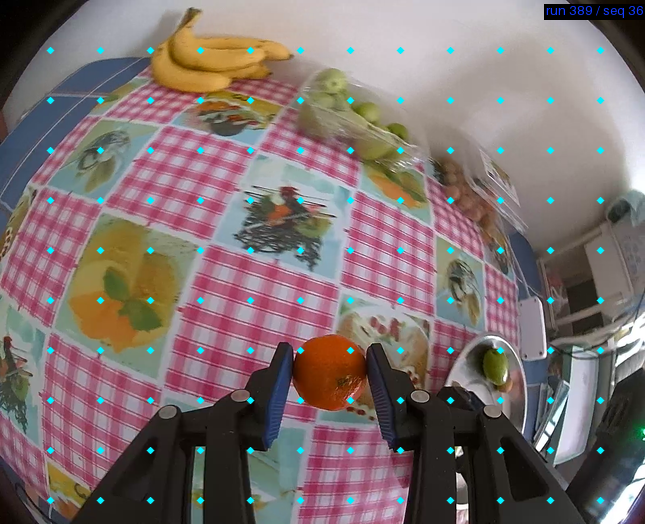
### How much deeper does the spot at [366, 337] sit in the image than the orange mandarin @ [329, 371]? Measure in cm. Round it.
Roughly 12 cm

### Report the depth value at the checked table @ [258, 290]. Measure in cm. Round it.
Roughly 19 cm

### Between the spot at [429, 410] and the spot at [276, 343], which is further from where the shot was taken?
The spot at [276, 343]

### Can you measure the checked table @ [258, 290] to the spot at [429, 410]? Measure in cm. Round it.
Roughly 16 cm

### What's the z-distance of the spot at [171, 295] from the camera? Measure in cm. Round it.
Roughly 16 cm

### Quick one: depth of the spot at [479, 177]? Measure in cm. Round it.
Roughly 29 cm

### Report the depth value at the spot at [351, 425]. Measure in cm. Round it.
Roughly 19 cm

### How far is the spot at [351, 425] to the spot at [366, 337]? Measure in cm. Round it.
Roughly 8 cm

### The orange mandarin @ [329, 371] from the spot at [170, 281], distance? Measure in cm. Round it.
Roughly 14 cm

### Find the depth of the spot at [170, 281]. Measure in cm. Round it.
Roughly 17 cm

